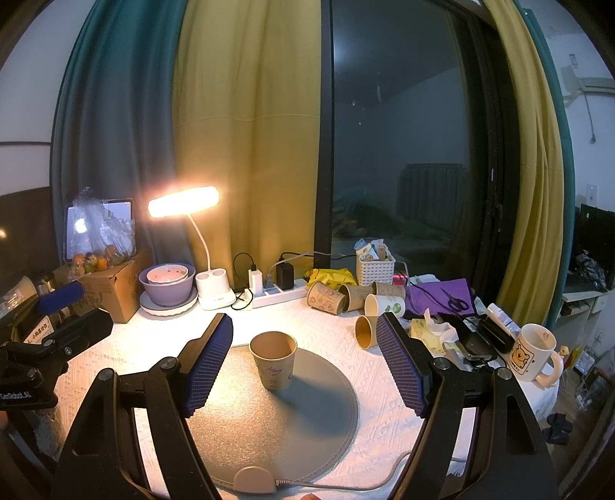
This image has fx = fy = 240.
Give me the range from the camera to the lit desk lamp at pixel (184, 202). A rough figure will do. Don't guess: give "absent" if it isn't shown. Its depth is about 442 mm.
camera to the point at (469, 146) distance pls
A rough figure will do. I'd estimate 890 mm.
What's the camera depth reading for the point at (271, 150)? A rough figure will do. It's roughly 553 mm from the lens.
